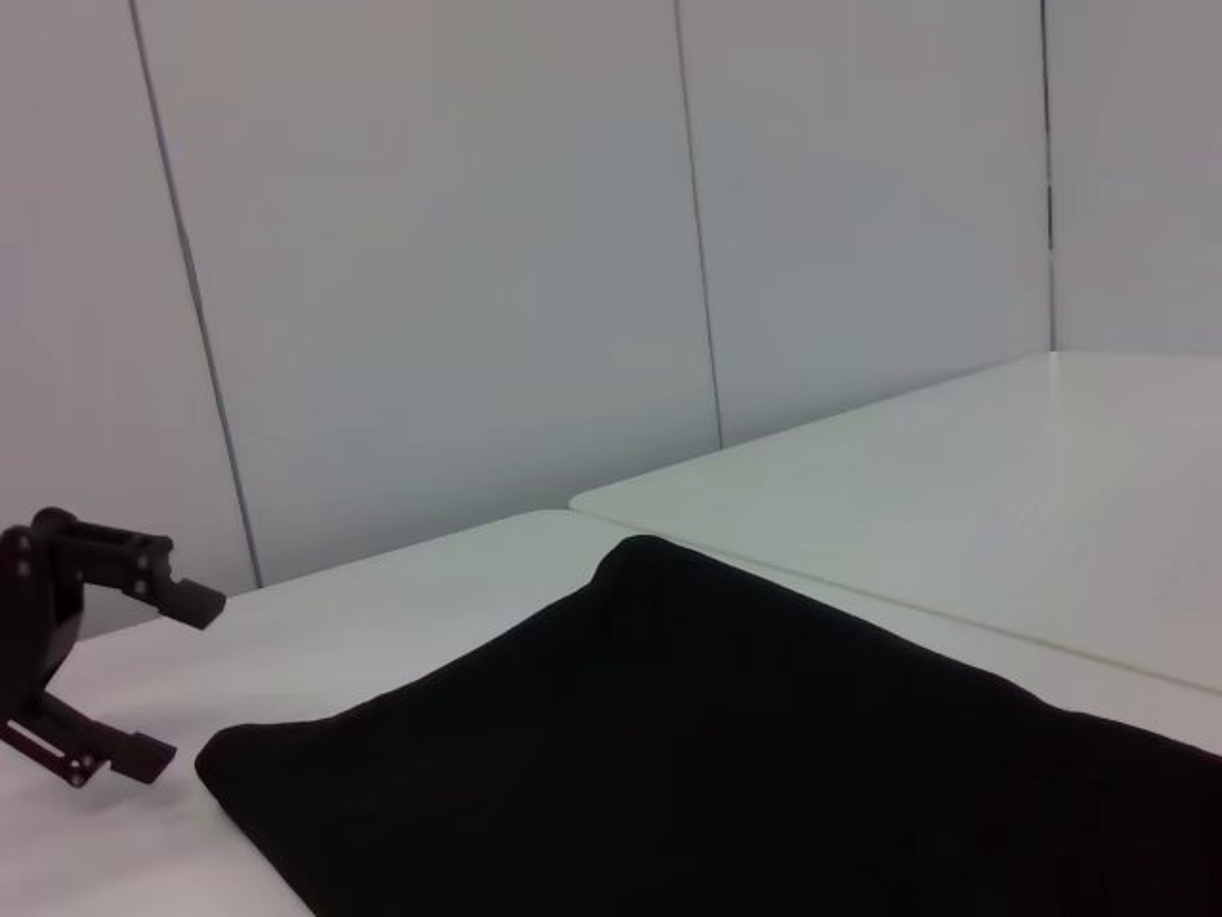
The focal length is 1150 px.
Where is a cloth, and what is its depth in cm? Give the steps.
Position in the image: (694, 740)
Edges: (239, 726), (1127, 726)
Size in the image = 1127 - 239 = 888 px
Physical size ~ 36.4 cm
Depth = focal length * physical size / size in the image = 1150 * 36.4 / 888 = 47.1 cm
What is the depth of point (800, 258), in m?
0.983
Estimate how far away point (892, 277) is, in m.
1.034
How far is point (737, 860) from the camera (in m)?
0.375
